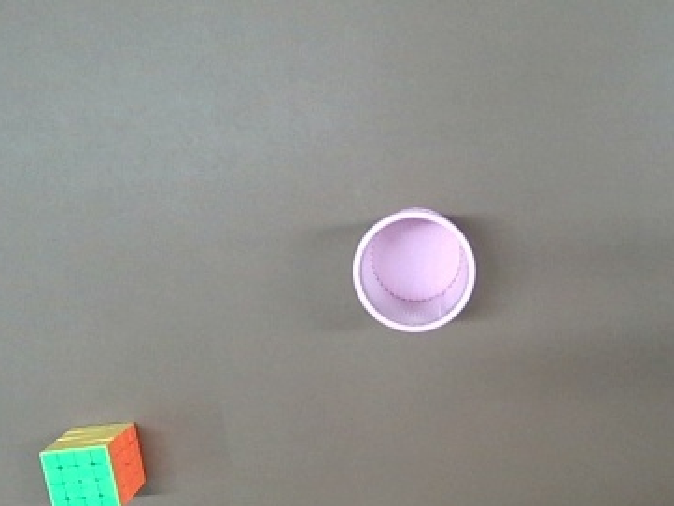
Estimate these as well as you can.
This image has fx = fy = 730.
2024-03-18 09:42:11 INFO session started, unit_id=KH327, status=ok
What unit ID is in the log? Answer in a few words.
KH327

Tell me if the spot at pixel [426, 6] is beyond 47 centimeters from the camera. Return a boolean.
True

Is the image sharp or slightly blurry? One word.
Blurry

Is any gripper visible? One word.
No

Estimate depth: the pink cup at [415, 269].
Measured from the camera, the pink cup at [415, 269] is 61.9 centimeters away.

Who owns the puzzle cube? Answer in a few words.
Can't tell from the photo

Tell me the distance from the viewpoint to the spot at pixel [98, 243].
The spot at pixel [98, 243] appears at a camera distance of 66.5 centimeters.

